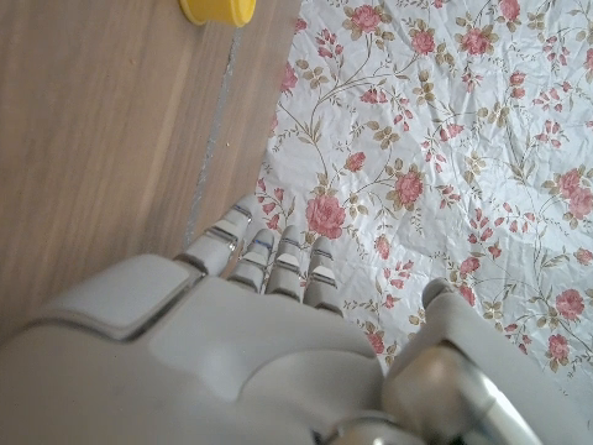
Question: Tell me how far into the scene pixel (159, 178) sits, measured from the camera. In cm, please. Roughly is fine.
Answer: 20 cm

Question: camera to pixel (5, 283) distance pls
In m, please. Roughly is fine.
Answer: 0.11 m

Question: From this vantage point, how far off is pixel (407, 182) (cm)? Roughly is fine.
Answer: 54 cm

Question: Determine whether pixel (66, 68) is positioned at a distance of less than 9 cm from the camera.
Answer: nope

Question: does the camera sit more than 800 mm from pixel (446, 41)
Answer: nope

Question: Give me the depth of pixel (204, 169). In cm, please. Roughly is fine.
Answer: 27 cm

